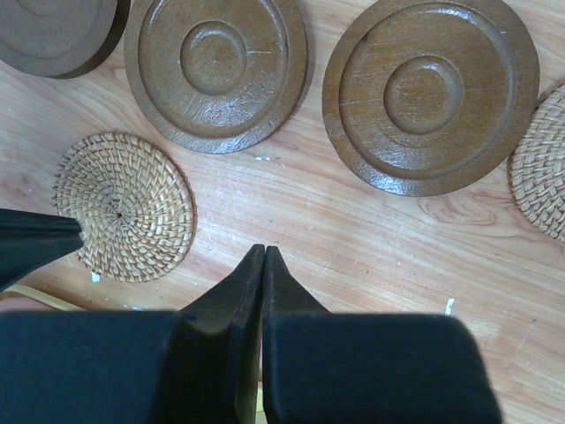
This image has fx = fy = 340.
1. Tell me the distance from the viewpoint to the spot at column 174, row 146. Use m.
0.224 metres.
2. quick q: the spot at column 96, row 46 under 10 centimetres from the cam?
Nope.
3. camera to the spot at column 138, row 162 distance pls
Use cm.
23.0 centimetres.
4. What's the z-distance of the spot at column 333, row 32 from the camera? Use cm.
19.2 centimetres.
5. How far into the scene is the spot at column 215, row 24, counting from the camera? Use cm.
19.5 centimetres.
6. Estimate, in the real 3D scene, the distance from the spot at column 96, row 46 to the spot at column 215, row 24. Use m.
0.075 metres.
